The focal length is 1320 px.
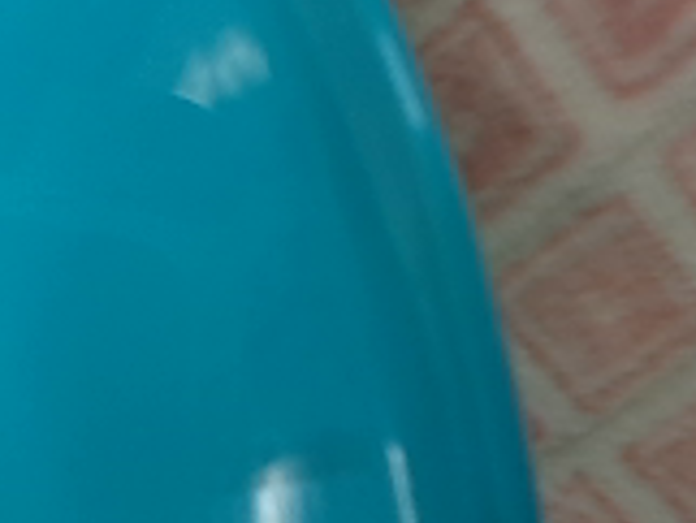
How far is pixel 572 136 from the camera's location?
0.418ft

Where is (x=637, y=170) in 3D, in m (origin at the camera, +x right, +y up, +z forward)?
(0.028, 0.009, 0.127)

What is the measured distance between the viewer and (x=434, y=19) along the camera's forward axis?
0.420ft

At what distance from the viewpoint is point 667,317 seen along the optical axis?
13.1 centimetres

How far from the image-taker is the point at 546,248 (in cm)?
13.2

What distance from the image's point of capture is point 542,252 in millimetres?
132

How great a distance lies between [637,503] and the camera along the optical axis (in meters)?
0.140

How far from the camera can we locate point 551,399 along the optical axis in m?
0.138

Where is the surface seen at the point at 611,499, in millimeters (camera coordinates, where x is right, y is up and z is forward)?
(28, -25, 140)

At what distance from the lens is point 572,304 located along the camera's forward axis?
13.4cm

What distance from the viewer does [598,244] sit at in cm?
13.0

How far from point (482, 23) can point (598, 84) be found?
0.042 ft

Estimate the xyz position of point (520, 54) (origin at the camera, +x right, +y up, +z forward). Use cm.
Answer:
(1.7, 2.0, 12.6)
